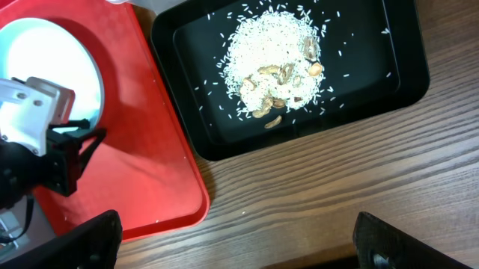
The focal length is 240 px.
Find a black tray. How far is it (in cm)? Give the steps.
Position in the image: (378, 53)
Opposite edges: (168, 89), (418, 21)
Size in pixels = sqrt((418 - 168)**2 + (89 - 21)**2) = 259 px
True size ~ 27.6 cm
Depth = focal length * true size / size in pixels = 240 * 27.6 / 259 = 25.6 cm
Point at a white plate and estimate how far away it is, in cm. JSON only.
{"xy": [43, 53], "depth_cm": 34.8}
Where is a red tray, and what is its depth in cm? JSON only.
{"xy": [140, 180], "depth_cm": 37.8}
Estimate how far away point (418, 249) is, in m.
0.064
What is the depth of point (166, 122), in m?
0.347
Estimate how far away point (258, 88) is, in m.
0.309
